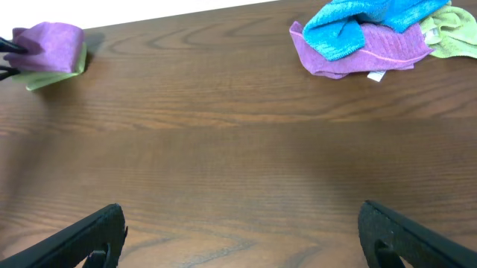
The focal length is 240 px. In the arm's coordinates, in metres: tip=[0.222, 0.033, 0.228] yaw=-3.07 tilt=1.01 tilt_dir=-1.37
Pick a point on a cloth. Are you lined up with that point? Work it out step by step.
Cloth: at (333, 34)
Going straight down, the gripper lands at: (277, 266)
Gap right in the image ≈ 0.120 m
Gap up in the image ≈ 0.310 m
Image right, in the arm's axes = (cos(yaw), sin(yaw)) = (cos(-3.07), sin(-3.07)) = (-0.997, -0.072)
Image up, in the arm's axes = (-sin(yaw), cos(yaw)) = (0.072, -0.997)
Move = gap right * image right + gap up * image up = 0.120 * (-0.997, -0.072) + 0.310 * (0.072, -0.997) = (-0.097, -0.318) m
Target = tip + move = (0.222, 0.033) + (-0.097, -0.318) = (0.125, -0.285) m
Distance to move = sqrt((-0.097)^2 + (-0.318)^2) = 0.332 m
Lined up (within 0.02 m)? 0.332 >= 0.02, so no
